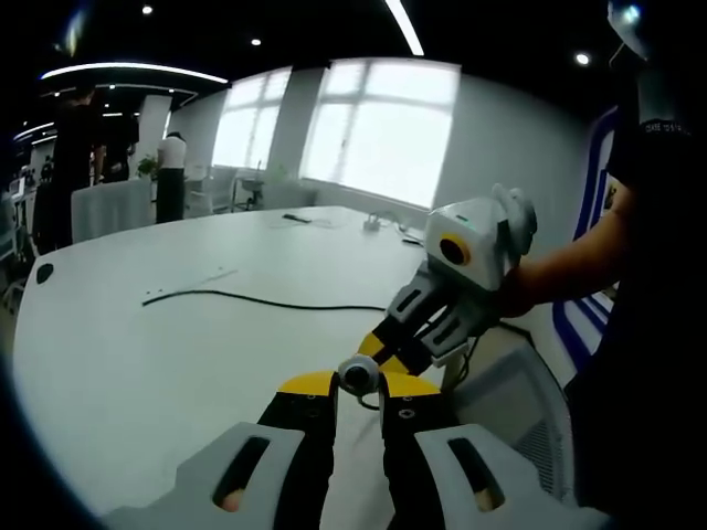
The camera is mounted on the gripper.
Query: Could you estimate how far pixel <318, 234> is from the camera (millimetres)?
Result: 1126 mm
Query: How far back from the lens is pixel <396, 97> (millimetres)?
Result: 2175 mm
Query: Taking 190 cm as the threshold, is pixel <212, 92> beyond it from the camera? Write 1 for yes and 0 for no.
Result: 1
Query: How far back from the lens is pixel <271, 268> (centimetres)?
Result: 66.3 cm
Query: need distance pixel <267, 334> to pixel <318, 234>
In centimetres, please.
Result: 77.6 cm
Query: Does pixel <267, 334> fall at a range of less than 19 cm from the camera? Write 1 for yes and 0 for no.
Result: 0
